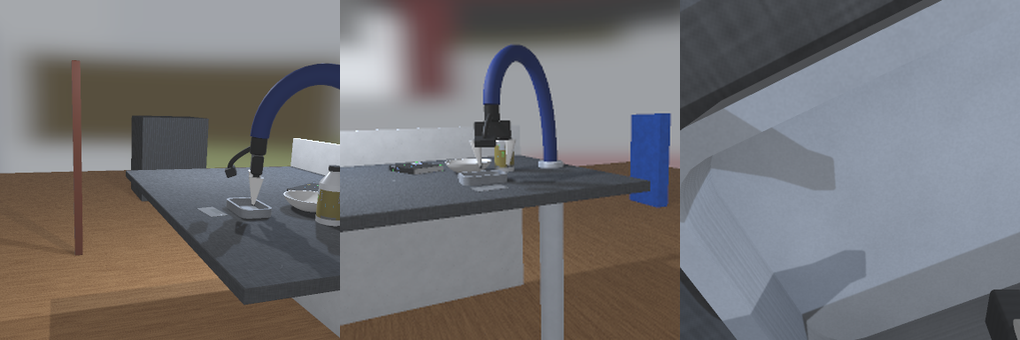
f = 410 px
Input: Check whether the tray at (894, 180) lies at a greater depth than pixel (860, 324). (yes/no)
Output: No
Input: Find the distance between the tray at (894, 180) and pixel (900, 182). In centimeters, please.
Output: 0.2 centimetres
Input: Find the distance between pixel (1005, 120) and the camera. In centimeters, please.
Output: 10.4 centimetres
